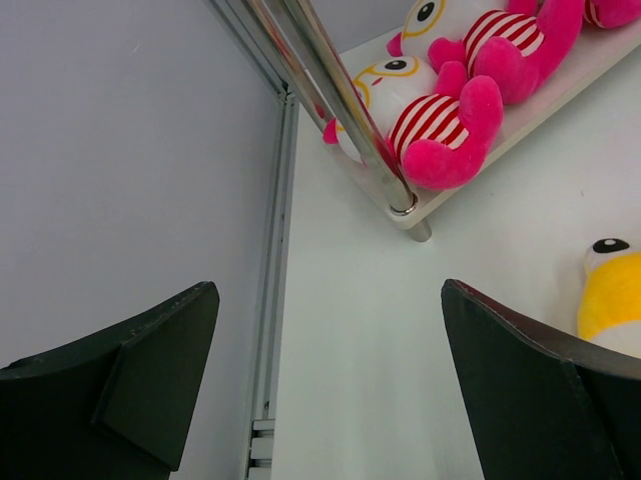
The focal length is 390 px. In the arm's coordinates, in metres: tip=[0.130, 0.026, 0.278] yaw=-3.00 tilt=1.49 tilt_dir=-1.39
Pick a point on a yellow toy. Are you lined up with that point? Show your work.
Yellow toy: at (611, 305)
Going straight down, the gripper lands at: (468, 415)
Error right in the image ≈ 0.123 m
Error up in the image ≈ 0.052 m
Image right, in the arm's axes = (cos(yaw), sin(yaw)) = (cos(-3.00), sin(-3.00)) = (-0.990, -0.141)
Image up, in the arm's axes = (-sin(yaw), cos(yaw)) = (0.141, -0.990)
Move = error right × image right + error up × image up = 0.123 × (-0.990, -0.141) + 0.052 × (0.141, -0.990) = (-0.114, -0.069) m
New position = tip + move = (0.130, 0.026) + (-0.114, -0.069) = (0.016, -0.043) m
Length of the move = √((-0.114)² + (-0.069)²) = 0.133 m
Lined up (within 0.02 m)? 0.133 ≥ 0.02, so no
